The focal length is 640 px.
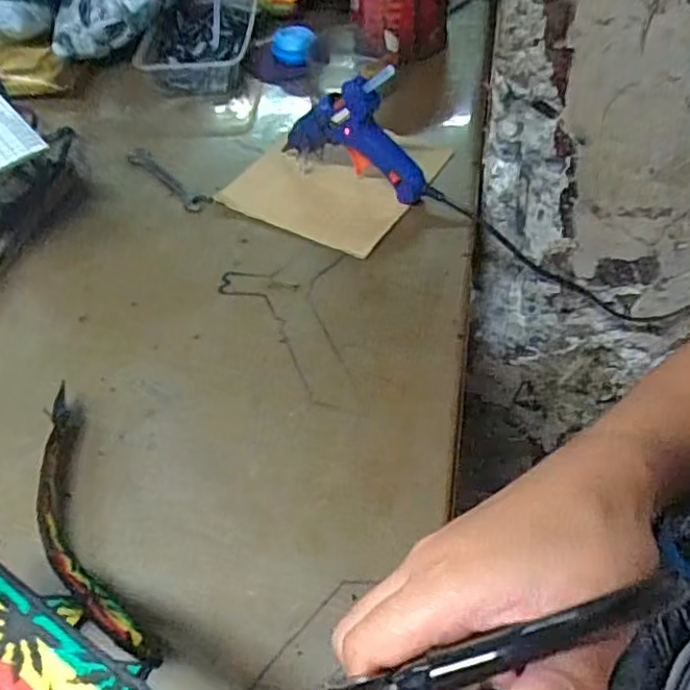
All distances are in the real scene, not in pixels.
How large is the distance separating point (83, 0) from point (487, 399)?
2.091 feet

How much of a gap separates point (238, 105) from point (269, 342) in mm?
344

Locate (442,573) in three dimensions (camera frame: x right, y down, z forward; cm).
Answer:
(3.3, 7.8, 21.9)

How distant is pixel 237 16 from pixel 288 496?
632 mm

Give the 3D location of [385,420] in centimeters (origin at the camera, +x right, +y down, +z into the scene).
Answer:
(2.6, 4.9, 41.6)

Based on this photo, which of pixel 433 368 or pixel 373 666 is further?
pixel 433 368

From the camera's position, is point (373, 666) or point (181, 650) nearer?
point (373, 666)

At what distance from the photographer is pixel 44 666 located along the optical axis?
6.97 inches

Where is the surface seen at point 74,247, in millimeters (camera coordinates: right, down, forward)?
(-233, -84, 552)

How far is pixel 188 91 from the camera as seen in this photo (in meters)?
0.702

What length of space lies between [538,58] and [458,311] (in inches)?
6.81

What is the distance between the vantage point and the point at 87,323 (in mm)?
498

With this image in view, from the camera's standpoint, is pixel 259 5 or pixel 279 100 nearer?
pixel 279 100

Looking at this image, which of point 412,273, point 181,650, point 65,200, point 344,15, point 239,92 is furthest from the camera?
point 344,15

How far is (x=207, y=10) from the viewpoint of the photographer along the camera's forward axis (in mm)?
779

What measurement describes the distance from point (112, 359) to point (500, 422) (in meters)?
0.439

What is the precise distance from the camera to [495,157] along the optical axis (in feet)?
1.809

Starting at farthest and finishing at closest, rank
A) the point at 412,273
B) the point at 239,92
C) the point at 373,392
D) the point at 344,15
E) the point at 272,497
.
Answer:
the point at 344,15, the point at 239,92, the point at 412,273, the point at 373,392, the point at 272,497

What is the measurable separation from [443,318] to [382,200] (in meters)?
0.146

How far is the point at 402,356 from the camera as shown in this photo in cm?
44.8

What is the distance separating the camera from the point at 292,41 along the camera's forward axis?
727 millimetres

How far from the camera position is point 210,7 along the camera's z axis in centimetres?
77.9

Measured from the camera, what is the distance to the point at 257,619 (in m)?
0.341
